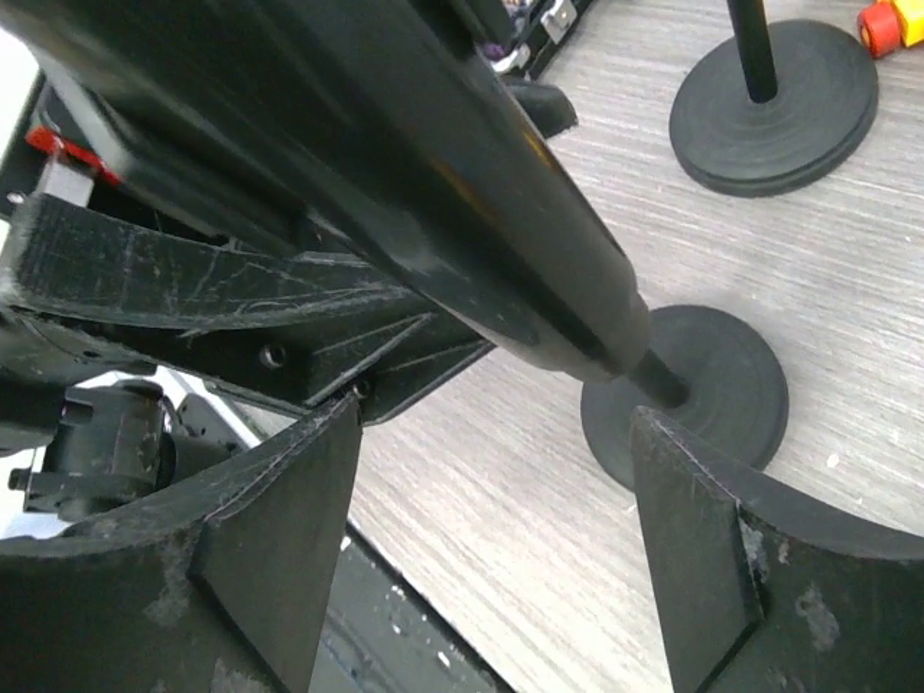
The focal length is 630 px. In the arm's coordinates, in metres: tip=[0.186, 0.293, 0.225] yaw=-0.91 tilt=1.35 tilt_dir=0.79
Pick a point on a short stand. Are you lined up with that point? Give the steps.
Short stand: at (768, 116)
Spot straight below the gripper: (704, 534)
Gap right in the image ≈ 0.072 m
Gap up in the image ≈ 0.219 m
Image right, in the arm's axes = (cos(yaw), sin(yaw)) = (cos(-0.91), sin(-0.91)) = (0.614, -0.790)
Image up, in the arm's axes = (-sin(yaw), cos(yaw)) = (0.790, 0.614)
Move = gap right × image right + gap up × image up = 0.072 × (0.614, -0.790) + 0.219 × (0.790, 0.614) = (0.217, 0.078) m
New position = tip + move = (0.186, 0.293) + (0.217, 0.078) = (0.403, 0.371) m
Distance to move = √(0.217² + 0.078²) = 0.231 m
Lined up (within 0.02 m)? 0.231 ≥ 0.02, so no
